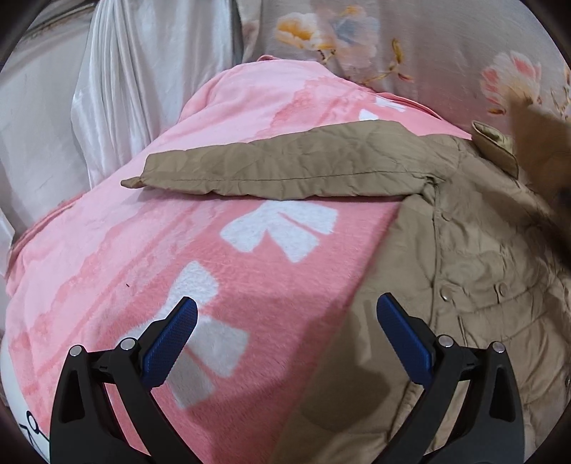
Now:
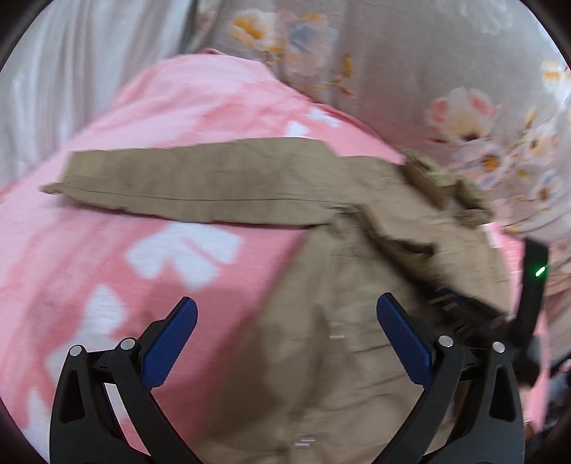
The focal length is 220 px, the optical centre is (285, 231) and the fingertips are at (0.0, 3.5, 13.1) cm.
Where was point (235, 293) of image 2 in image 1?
[339, 261]
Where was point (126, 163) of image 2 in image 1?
[209, 157]
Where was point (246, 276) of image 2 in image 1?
[348, 245]
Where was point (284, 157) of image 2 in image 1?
[363, 137]
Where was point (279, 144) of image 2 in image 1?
[355, 127]
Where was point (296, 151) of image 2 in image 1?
[373, 131]
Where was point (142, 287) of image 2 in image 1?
[238, 260]
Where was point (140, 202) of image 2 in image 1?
[231, 185]
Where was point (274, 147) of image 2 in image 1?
[352, 129]
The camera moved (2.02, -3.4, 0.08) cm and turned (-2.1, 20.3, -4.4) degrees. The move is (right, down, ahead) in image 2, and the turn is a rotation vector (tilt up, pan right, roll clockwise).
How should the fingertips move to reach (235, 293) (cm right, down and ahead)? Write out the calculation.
Match in image 1: (339, 261)
Lens distortion: small
Corrected for the turn = (339, 261) rotated by (2.1, -20.3, 4.4) degrees = (258, 253)
Disparity in y = 253 - 293 = -40 px
Pixels from centre = 253 - 231 = 22 px
Depth = (focal length · move down - pixels from centre · move ahead) / disparity = (220 · (-3.4) - 22 · 0.08) / (-40) = (-748 - 1.76) / (-40) = -749.76 / (-40) = 18.7 cm
Right of the camera ≈ -4.5 cm
Down from the camera ≈ 5.6 cm
Offset = (right, down, depth) - fingertips = (-4.5, 5.6, 18.7) - (0.0, 3.5, 13.1) = (-4.5, 2.1, 5.6) cm
Between the fingers? no
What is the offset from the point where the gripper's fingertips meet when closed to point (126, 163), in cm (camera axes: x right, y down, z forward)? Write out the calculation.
Match in image 1: (209, 157)
Lens distortion: too large to triangulate
Estimated depth ≈ 20.9 cm
Right of the camera ≈ -19.6 cm
Down from the camera ≈ -8.4 cm
Offset = (right, down, depth) - fingertips = (-19.6, -8.4, 20.9) - (0.0, 3.5, 13.1) = (-19.6, -11.9, 7.8) cm
Between the fingers? no
